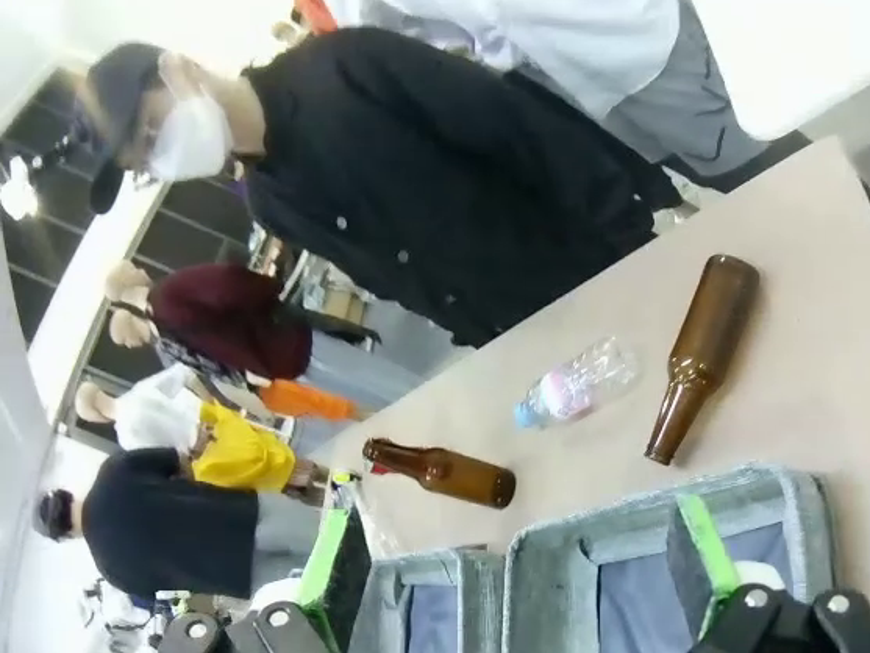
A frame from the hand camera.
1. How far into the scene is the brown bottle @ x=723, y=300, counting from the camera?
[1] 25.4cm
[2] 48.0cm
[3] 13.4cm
2
